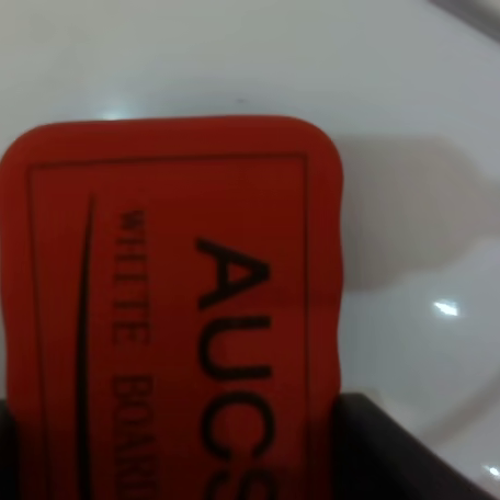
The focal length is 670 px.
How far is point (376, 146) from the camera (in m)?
0.126
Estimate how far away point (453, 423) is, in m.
0.140
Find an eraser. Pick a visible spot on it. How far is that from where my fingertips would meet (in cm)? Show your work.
Where the fingertips would meet: pixel (172, 431), depth ≈ 12.0 cm
Eraser: pixel (167, 275), depth ≈ 10.8 cm
Forward = object depth - fingertip depth = 10.8 - 12.0 = -1.2 cm
Right of the fingertips ≈ -0.1 cm
Down from the fingertips ≈ -2.8 cm
Straight-line distance = √(forward² + right² + down²) = √((-1.2)² + (-0.1)² + (-2.8)²) = 3.0 cm
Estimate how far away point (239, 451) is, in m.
0.113
